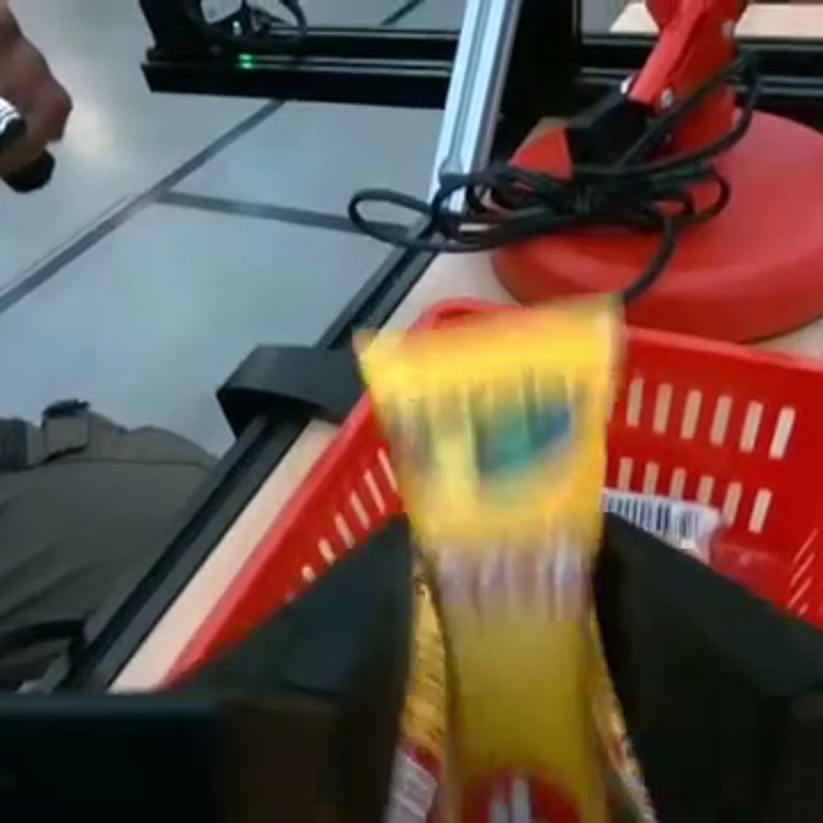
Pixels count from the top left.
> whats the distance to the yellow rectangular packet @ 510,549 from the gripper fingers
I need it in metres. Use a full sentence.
The separation between the fingertips and the yellow rectangular packet @ 510,549 measures 0.016 m.
